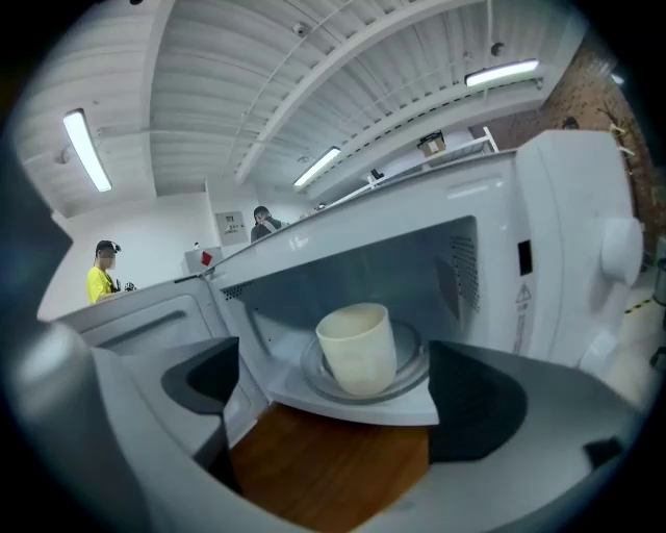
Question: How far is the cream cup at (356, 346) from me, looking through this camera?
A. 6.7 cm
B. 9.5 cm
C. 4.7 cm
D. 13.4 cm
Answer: D

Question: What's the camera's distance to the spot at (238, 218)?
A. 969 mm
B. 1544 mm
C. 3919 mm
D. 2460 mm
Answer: D

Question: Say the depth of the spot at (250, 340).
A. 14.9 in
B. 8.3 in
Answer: B

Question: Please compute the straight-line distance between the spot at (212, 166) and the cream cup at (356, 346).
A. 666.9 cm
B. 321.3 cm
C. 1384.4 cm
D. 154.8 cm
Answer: B

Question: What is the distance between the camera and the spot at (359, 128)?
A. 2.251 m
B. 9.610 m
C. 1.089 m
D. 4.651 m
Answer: A

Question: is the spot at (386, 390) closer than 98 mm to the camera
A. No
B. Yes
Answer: A

